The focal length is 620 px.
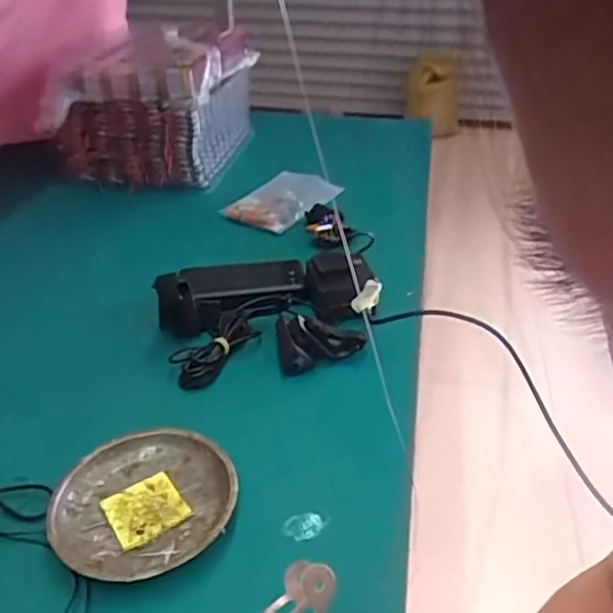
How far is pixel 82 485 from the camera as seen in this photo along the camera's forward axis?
0.523 meters

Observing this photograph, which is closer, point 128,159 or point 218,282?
point 218,282

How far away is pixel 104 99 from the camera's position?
3.285 ft

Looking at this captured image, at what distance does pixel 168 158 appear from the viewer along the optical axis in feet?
3.353

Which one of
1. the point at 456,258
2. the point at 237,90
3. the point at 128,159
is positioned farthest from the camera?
the point at 237,90

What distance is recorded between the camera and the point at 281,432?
0.556 m

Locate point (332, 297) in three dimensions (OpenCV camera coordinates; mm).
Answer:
(31, -11, 713)

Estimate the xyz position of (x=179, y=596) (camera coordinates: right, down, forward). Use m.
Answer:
(-0.092, 0.209, 0.446)

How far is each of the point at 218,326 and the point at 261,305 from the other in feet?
0.188

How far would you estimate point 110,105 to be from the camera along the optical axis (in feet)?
3.305

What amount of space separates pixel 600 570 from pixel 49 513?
1.379 feet

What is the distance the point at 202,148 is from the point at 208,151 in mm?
33

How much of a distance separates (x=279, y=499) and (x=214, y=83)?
836 millimetres

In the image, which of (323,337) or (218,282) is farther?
(218,282)

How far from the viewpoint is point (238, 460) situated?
52.4 centimetres

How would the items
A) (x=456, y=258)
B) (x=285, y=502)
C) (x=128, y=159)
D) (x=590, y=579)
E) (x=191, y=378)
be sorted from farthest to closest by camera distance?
1. (x=128, y=159)
2. (x=456, y=258)
3. (x=191, y=378)
4. (x=285, y=502)
5. (x=590, y=579)

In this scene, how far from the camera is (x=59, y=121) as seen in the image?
1.041m

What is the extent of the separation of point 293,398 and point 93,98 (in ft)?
2.161

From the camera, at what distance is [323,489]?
0.517 m

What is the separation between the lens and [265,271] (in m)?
0.795

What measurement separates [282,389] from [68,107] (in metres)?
0.683

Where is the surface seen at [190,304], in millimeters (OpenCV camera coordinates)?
(-129, -2, 684)
